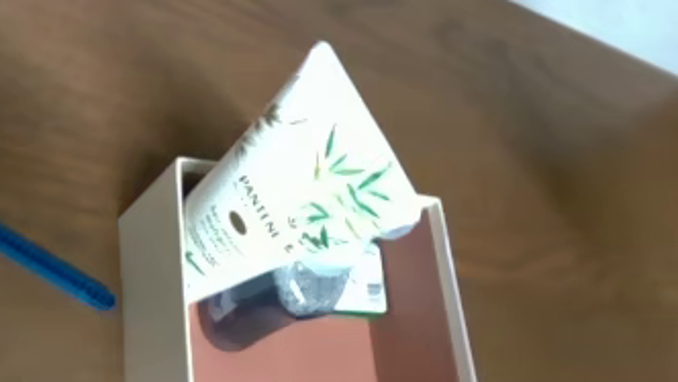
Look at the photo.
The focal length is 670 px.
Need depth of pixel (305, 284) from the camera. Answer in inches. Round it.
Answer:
Roughly 13 inches.
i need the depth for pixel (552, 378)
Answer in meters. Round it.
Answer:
Close to 0.60 meters.
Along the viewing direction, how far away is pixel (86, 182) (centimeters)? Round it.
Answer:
41 centimeters, roughly.
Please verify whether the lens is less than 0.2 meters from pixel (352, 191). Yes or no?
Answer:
No
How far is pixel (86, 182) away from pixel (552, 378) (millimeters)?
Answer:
approx 434 millimeters
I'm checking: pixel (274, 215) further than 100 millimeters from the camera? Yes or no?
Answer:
Yes
